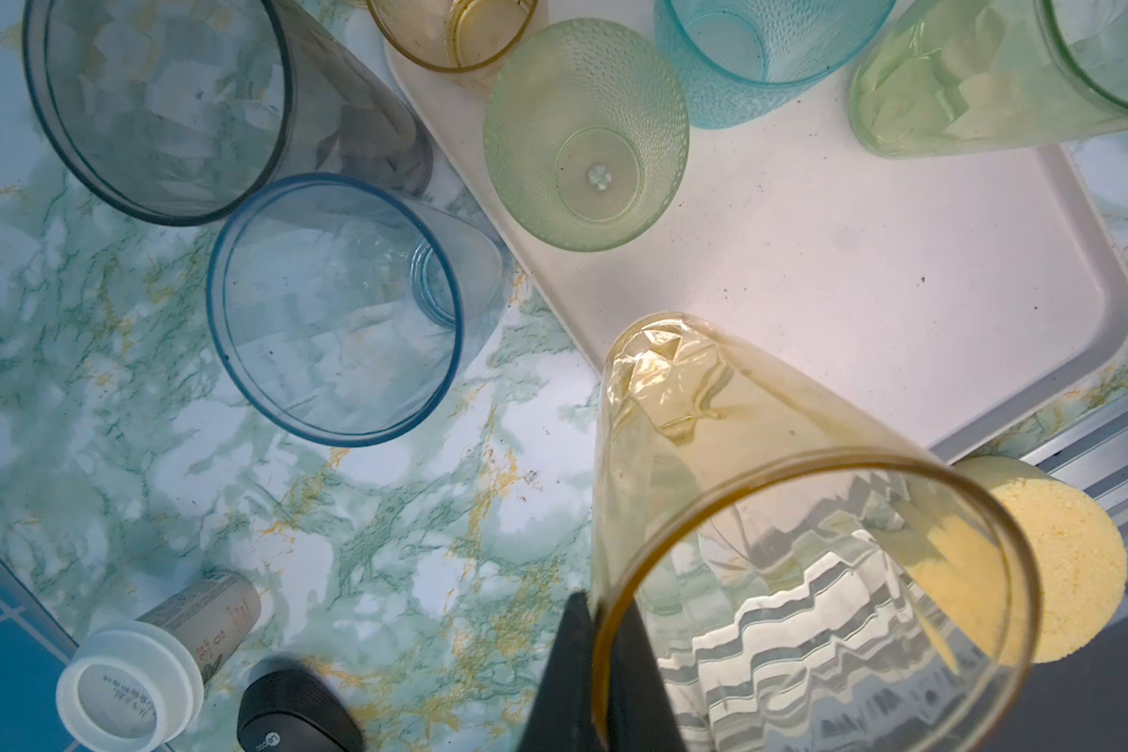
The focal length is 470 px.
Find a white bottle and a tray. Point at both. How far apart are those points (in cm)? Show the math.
White bottle: at (138, 673), depth ≈ 25.5 cm
Tray: at (933, 279), depth ≈ 27.4 cm
Gap in the image plane ≈ 48.4 cm
Depth gap = 27.4 − 25.5 = 1.9 cm
Total distance = √(gap in the image plane² + depth gap²) = √(48.4² + 1.9²) = 48.4 cm
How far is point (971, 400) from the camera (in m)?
0.28
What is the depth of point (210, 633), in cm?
29.5
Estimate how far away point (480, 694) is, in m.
0.34
